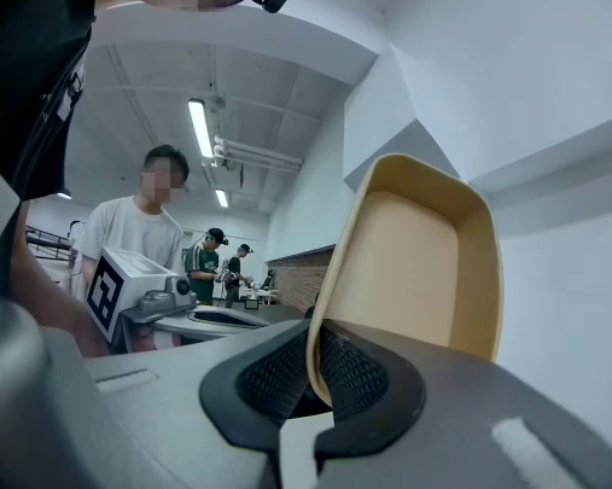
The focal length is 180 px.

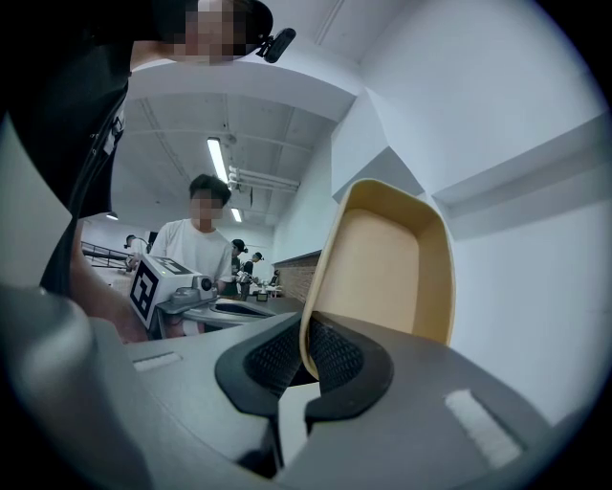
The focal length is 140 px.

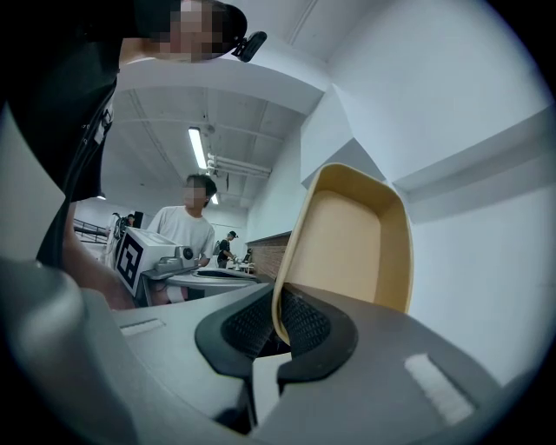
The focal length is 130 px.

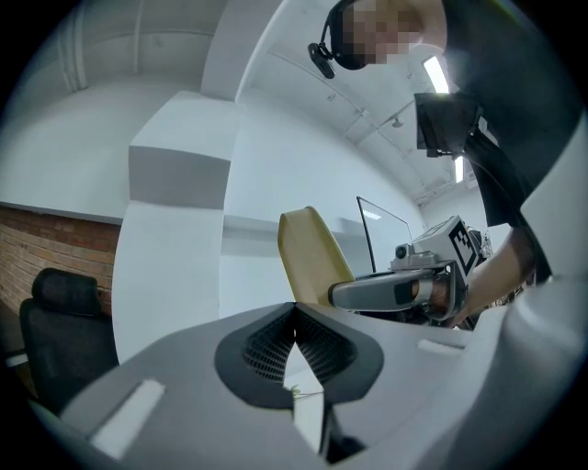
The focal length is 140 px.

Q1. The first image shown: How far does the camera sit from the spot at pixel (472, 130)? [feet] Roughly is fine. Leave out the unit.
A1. 1

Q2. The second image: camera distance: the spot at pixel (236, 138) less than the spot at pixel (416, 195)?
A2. no

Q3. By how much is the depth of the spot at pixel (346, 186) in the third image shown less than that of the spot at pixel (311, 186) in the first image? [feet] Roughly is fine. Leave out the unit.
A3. 6

